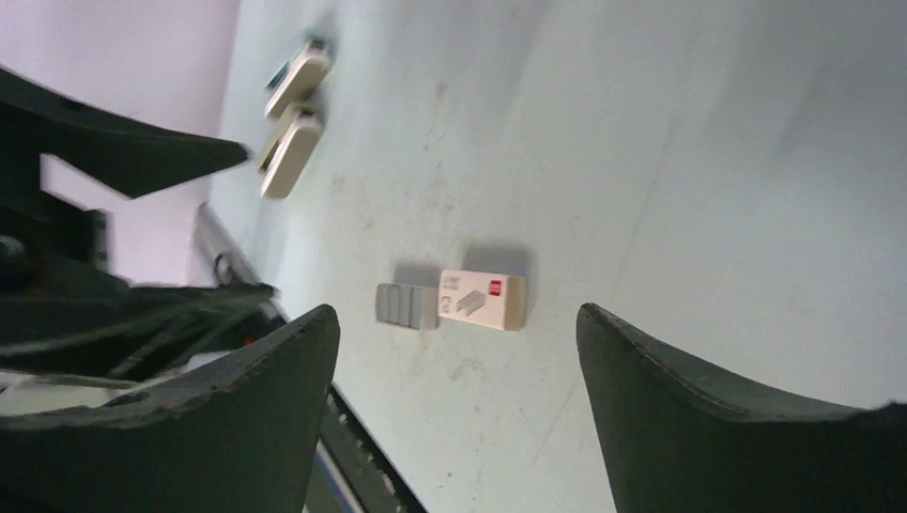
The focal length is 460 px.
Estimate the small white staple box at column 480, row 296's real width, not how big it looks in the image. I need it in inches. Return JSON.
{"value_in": 1}
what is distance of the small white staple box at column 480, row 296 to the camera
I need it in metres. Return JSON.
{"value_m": 0.26}
